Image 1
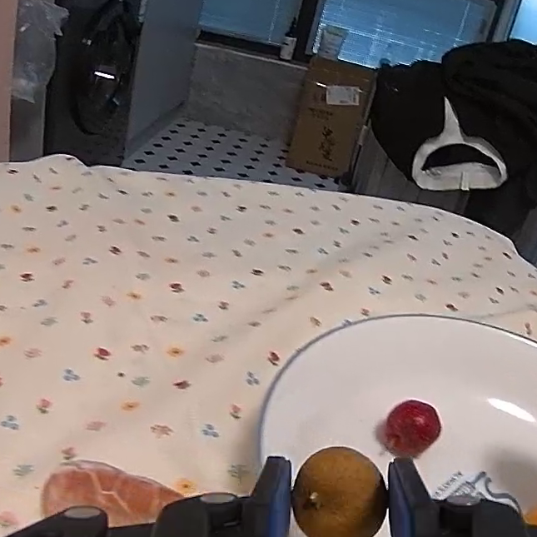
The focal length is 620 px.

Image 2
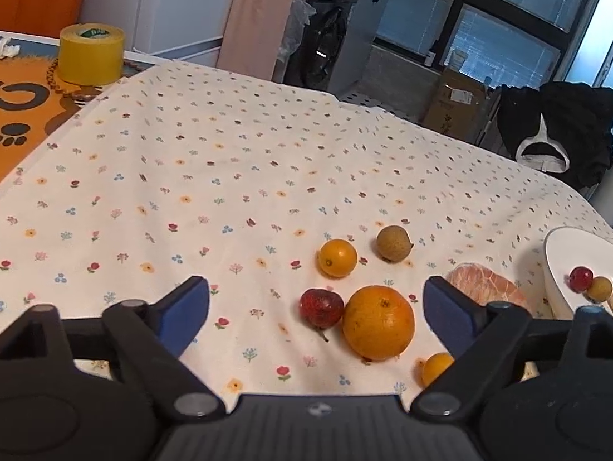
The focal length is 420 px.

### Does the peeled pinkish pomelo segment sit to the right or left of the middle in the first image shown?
left

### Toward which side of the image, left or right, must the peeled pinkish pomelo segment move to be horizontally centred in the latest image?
left

